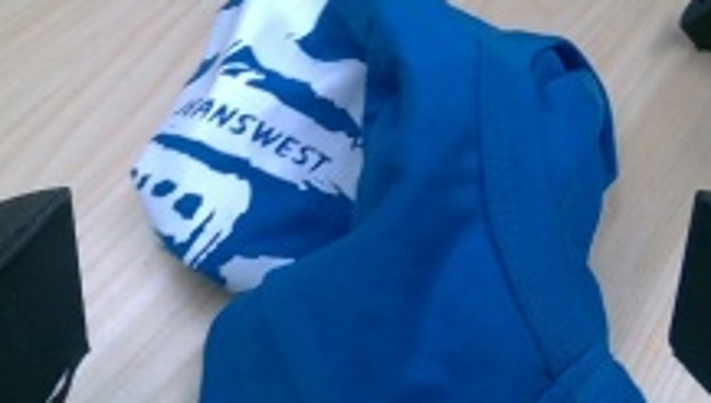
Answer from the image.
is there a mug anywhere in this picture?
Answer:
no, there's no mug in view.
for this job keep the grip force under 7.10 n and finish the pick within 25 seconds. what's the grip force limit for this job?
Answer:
7.10 n
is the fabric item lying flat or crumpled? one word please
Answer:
crumpled
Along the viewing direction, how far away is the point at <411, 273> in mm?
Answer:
159 mm
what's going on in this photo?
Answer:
a blue fabric item with a blue and white patterned part reading jeanswest lies on a light wood-grain surface, with dark gripper parts at the edges.
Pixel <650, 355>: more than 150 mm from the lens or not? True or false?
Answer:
True
